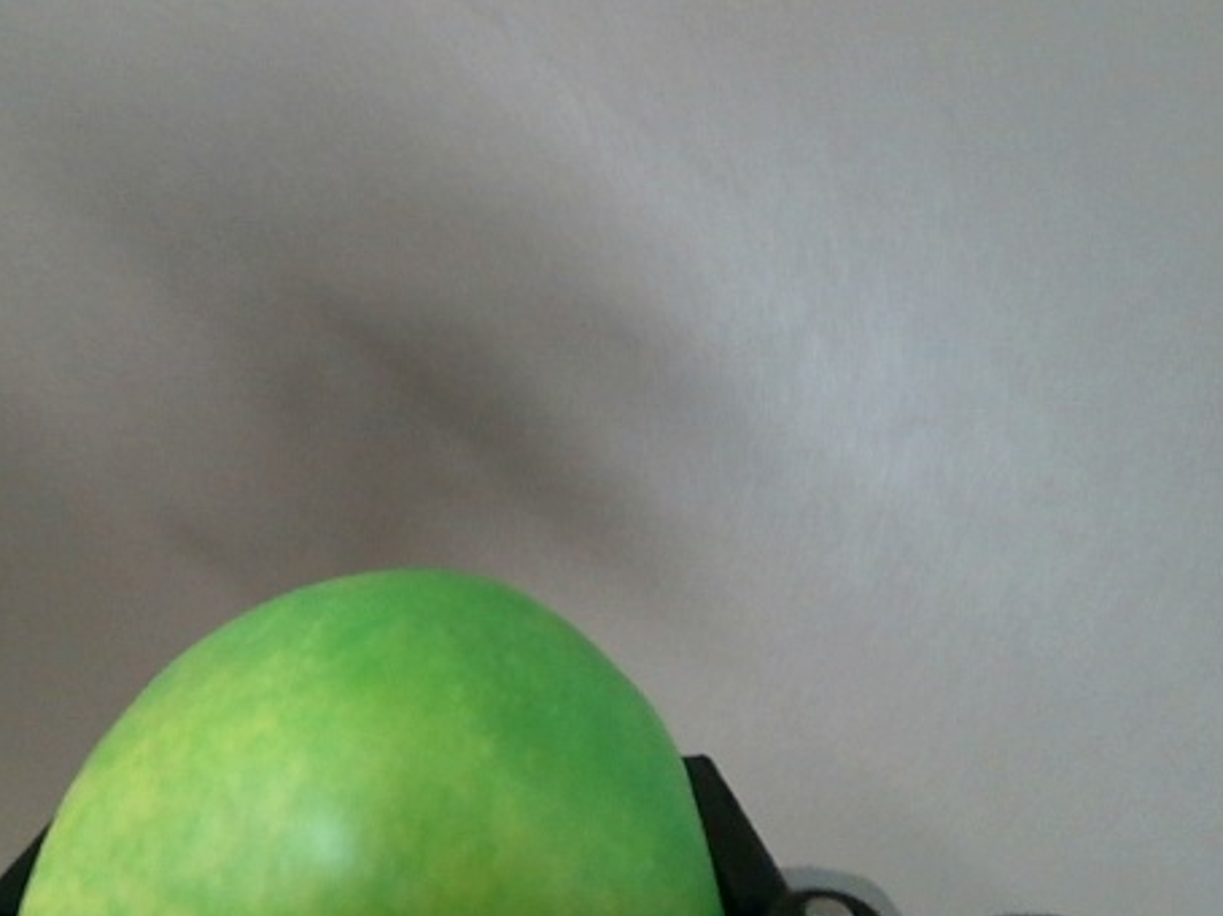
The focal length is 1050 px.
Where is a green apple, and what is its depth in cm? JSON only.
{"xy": [391, 820], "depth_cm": 9.7}
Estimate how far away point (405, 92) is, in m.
0.276
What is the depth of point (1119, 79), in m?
0.250
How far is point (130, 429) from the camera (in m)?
0.298
